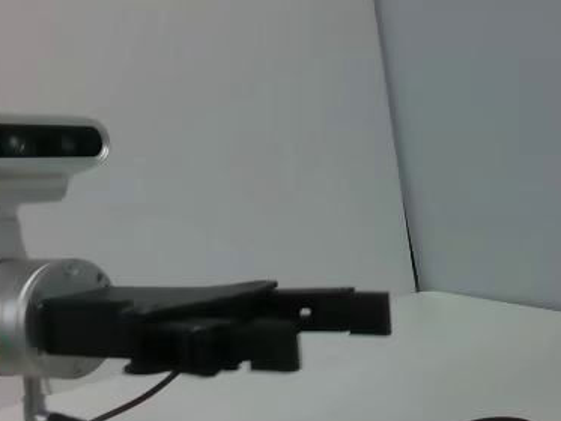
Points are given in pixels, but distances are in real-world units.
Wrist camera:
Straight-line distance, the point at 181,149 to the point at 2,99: 7 in.
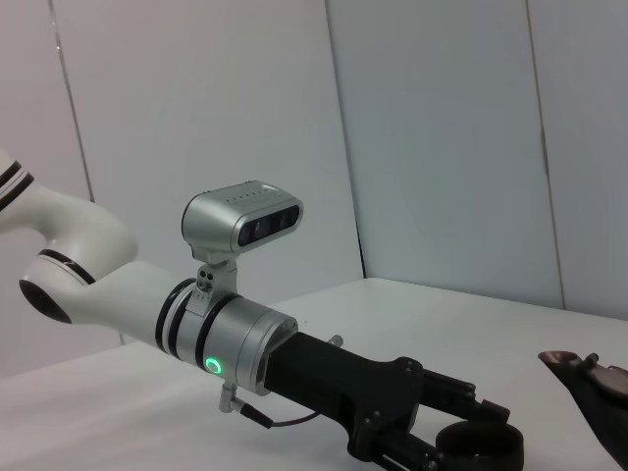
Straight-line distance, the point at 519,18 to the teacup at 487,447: 19 in.
